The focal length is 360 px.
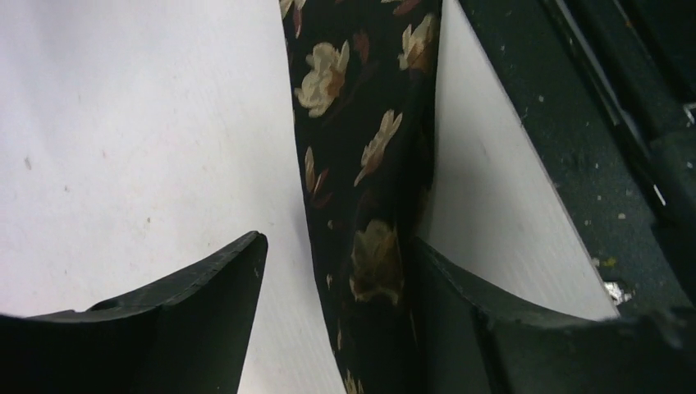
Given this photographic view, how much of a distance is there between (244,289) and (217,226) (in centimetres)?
8.6

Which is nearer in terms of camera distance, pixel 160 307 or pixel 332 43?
pixel 160 307

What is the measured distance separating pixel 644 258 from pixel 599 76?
0.212 feet

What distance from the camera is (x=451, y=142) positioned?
0.464 ft

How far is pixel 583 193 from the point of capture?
12.7 centimetres

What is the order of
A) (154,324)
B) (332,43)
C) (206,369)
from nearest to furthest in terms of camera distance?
(154,324), (206,369), (332,43)

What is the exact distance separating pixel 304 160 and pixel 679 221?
141 mm

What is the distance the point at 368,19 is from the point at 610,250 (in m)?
0.13

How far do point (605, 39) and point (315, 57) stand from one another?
0.11 m

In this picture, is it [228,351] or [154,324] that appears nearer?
[154,324]

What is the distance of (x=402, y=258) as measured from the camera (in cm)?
13.4

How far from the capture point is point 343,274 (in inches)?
5.72

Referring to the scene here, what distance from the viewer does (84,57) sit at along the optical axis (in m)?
0.23

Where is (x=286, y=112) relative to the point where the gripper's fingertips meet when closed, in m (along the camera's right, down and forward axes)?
(-0.024, -0.060, 0.023)

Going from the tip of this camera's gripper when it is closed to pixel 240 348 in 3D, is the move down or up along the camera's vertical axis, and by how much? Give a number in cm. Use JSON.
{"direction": "down", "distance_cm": 3.2}

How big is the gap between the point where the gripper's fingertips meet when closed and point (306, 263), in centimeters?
3.2

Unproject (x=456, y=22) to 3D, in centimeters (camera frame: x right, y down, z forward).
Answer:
(4.3, -6.9, 13.7)

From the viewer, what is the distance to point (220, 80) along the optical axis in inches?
7.39

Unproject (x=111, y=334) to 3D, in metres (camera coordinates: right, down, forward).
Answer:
(-0.037, 0.021, 0.055)

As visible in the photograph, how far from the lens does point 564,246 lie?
0.13 metres

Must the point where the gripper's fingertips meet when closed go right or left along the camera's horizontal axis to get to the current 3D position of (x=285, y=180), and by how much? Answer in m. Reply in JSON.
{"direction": "left", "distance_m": 0.025}

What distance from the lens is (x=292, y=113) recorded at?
171 mm

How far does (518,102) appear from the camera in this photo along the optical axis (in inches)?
5.19

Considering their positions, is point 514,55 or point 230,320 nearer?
point 230,320

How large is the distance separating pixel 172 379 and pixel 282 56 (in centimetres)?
14.4

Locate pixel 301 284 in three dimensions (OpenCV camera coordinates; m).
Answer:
(-0.022, 0.041, 0.177)

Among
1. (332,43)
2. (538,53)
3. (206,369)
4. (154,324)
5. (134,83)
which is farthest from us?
(134,83)
